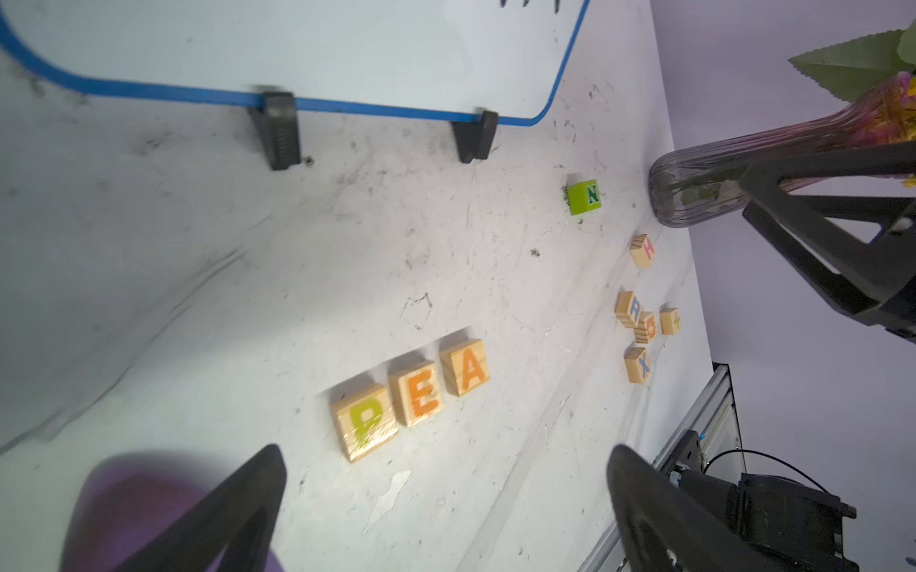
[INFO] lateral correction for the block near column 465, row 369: right
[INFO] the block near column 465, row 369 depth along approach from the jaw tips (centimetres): 11
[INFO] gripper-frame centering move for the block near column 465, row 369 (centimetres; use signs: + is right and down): 1, 6
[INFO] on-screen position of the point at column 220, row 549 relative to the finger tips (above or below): below
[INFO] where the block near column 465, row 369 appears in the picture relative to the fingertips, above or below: above
